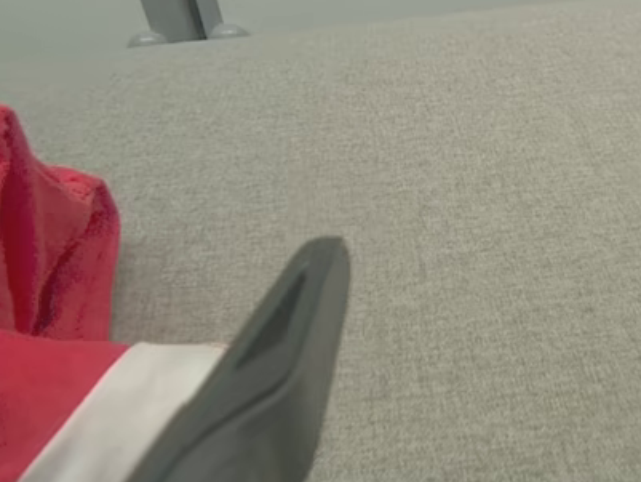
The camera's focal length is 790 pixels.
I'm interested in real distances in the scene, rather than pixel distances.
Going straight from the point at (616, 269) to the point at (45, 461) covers 15.2 cm.
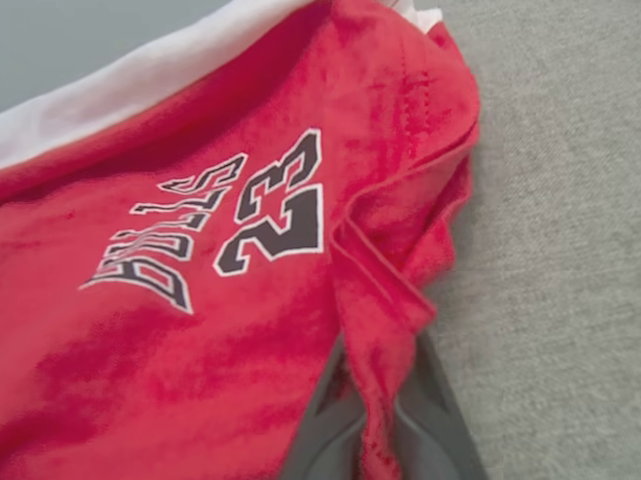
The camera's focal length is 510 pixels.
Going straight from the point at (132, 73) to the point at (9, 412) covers 9.2 cm.
